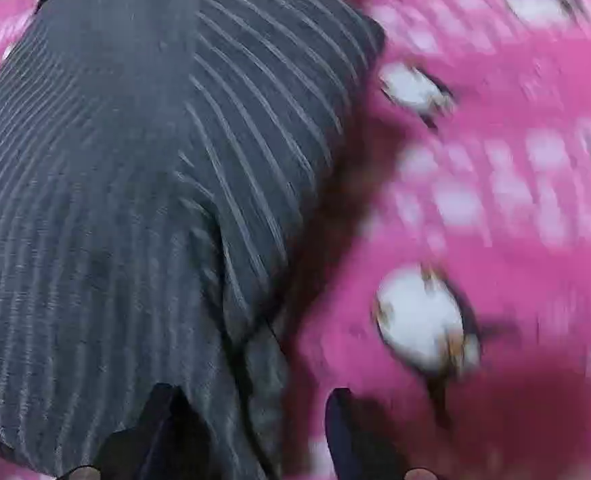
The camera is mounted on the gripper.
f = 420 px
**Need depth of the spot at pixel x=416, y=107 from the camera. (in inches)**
7.8

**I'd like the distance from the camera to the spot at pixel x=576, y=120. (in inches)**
5.9

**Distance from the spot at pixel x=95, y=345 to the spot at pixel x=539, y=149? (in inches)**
7.2

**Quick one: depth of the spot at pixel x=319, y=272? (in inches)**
6.2

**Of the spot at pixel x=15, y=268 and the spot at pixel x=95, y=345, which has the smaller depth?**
spot at pixel x=95, y=345

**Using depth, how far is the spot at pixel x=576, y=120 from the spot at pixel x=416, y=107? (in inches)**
3.2

